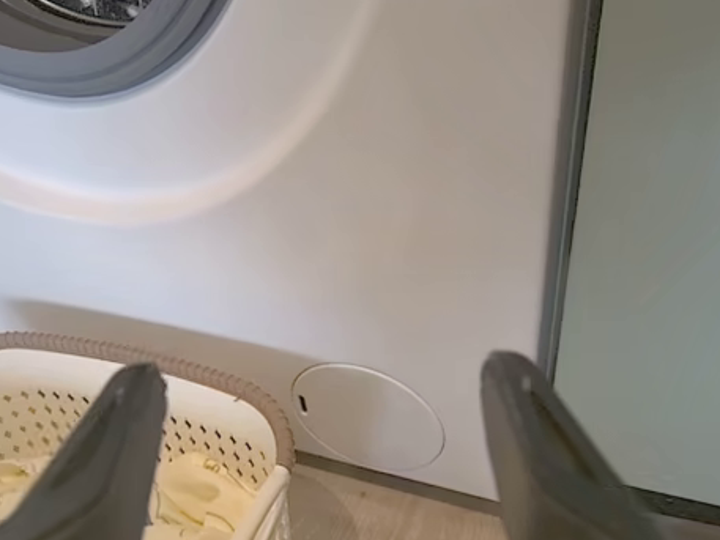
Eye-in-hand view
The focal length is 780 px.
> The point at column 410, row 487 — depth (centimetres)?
Depth: 59.4 cm.
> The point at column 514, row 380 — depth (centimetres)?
Depth: 9.7 cm.
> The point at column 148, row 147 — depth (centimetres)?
Depth: 46.4 cm.
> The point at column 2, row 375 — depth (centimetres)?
Depth: 54.7 cm.
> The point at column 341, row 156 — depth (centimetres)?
Depth: 39.7 cm.
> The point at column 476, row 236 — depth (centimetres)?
Depth: 40.2 cm.
